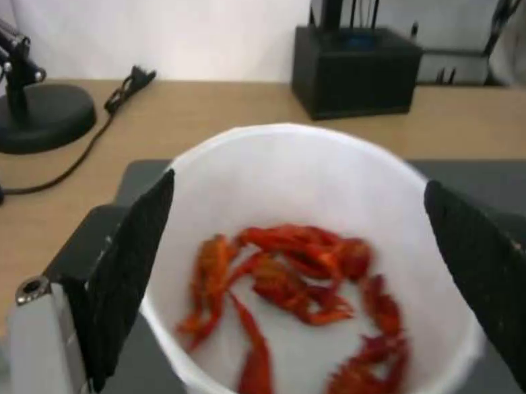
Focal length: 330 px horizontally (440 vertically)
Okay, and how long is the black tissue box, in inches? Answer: around 8.8 in
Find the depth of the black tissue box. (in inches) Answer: around 21.7 in
